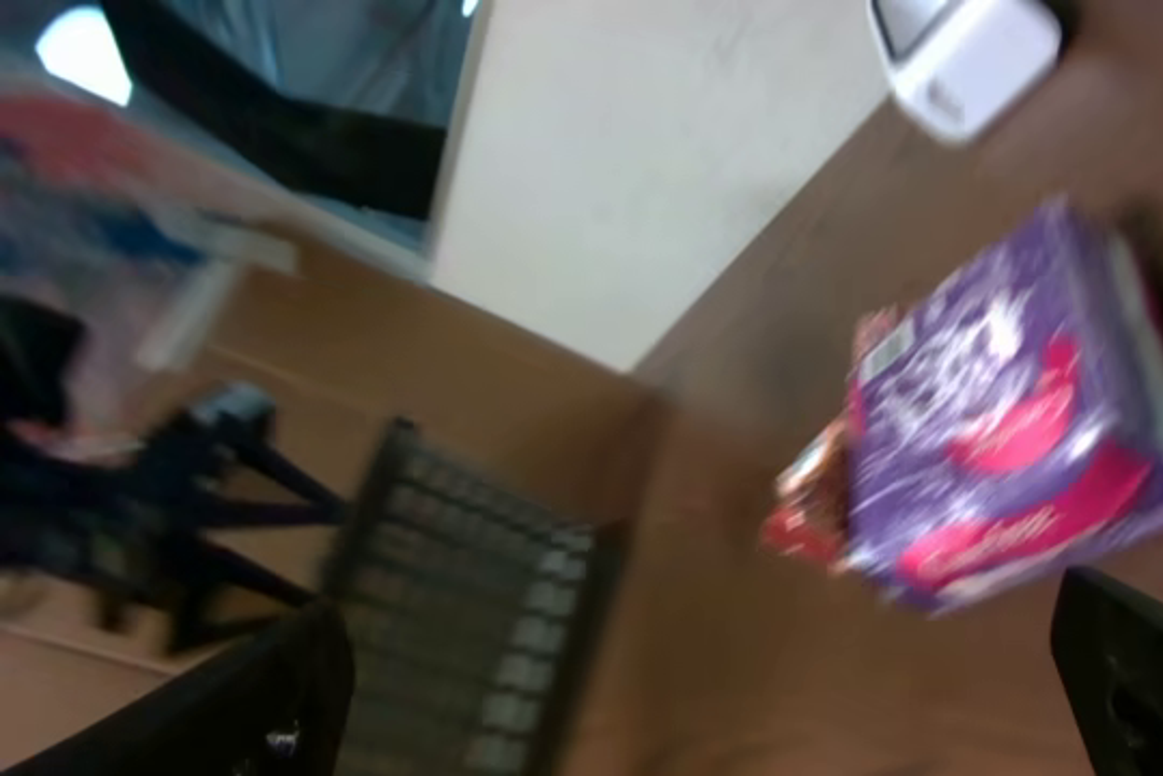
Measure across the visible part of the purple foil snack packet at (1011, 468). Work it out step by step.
Actual span ≈ 12.0 cm
Endpoints: (945, 282), (1048, 571)
Span in pixels = sqrt((1048 - 945)^2 + (571 - 282)^2) = 307 px
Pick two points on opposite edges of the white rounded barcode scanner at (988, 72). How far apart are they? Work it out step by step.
Actual span ≈ 8.9 cm
Endpoints: (888, 72), (1047, 72)
Span in pixels = 1047 - 888 = 159 px
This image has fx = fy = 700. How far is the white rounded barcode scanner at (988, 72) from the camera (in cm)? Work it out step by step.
Depth = focal length * actual span / span in pixels = 700 * 8.9 / 159 = 39.2 cm
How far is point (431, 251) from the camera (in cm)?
100.4
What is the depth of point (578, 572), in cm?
71.9
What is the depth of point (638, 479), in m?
0.806
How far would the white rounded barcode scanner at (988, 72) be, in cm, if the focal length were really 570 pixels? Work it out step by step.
Depth = focal length * actual span / span in pixels = 570 * 8.9 / 159 = 31.9 cm
